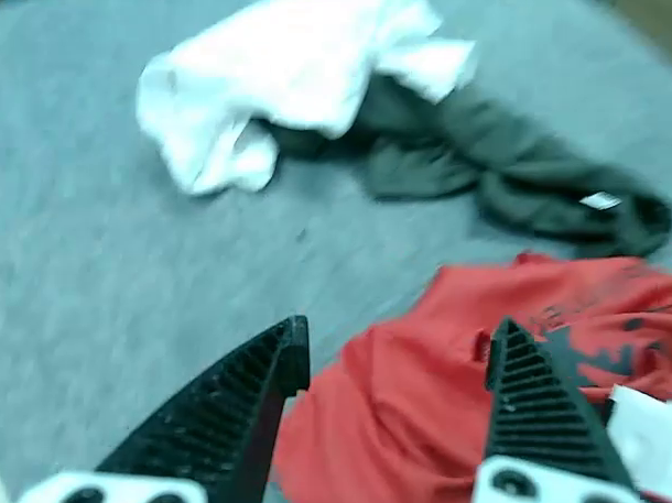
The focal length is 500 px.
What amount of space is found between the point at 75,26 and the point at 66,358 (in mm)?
304

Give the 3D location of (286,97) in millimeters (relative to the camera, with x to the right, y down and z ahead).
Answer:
(-35, -110, 355)

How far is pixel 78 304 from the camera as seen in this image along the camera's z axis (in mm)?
329

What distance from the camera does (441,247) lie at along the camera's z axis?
13.56 inches

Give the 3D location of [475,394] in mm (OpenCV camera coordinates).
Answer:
(82, 84, 298)

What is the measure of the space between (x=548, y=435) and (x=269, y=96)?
311 mm

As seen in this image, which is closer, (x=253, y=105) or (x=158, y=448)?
(x=158, y=448)

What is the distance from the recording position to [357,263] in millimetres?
337

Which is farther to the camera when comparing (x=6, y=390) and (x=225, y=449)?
(x=6, y=390)

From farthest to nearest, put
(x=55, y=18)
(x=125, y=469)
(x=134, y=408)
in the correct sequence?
(x=55, y=18) → (x=134, y=408) → (x=125, y=469)

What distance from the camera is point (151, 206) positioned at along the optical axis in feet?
1.157

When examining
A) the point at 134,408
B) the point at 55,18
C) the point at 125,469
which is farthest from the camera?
the point at 55,18

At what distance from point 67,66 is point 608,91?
459mm

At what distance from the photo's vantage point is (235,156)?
361mm

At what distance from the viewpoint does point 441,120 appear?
1.219ft

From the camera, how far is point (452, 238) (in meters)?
0.348

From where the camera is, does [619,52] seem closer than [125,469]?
No

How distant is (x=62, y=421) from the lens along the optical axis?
304 mm

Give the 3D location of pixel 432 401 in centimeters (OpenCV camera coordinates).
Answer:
(5.6, 8.7, 29.5)

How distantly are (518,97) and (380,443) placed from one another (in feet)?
1.023

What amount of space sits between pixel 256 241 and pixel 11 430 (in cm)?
18.8

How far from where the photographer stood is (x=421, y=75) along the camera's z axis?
1.264 ft

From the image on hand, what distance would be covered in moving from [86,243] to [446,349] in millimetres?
250
